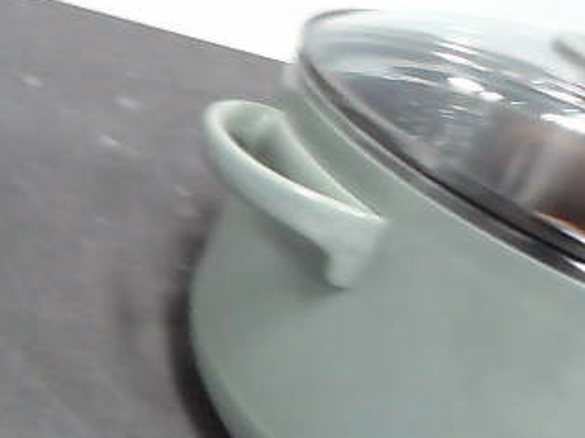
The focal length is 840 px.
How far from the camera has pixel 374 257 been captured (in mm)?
239

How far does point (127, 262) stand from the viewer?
40.4 centimetres

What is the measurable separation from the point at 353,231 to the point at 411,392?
0.160 ft

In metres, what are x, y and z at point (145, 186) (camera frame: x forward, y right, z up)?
(0.485, -0.085, 0.019)

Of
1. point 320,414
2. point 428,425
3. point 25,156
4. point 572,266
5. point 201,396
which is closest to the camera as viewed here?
point 572,266

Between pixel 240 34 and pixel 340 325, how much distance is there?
1.962ft

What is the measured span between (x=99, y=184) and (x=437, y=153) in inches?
10.79

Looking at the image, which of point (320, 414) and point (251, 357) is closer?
point (320, 414)

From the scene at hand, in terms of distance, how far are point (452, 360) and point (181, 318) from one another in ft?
0.57

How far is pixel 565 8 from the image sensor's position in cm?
87.9

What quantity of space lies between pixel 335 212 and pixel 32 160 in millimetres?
280

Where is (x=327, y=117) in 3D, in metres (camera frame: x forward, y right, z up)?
(0.259, 0.010, 0.030)

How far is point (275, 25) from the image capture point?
0.81 m

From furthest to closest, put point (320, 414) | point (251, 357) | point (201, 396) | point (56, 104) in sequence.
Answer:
point (56, 104)
point (201, 396)
point (251, 357)
point (320, 414)

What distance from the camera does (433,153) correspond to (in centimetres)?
23.4

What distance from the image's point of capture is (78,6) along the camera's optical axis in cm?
75.3

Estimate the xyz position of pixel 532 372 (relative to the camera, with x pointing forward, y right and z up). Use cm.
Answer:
(22.3, 6.2, -4.0)

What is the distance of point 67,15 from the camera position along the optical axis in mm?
721

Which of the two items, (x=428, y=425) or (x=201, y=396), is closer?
(x=428, y=425)

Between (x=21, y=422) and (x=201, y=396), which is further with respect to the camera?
(x=201, y=396)

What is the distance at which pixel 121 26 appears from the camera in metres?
0.75

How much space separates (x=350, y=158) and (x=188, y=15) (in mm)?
572

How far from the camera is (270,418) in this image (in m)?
0.27
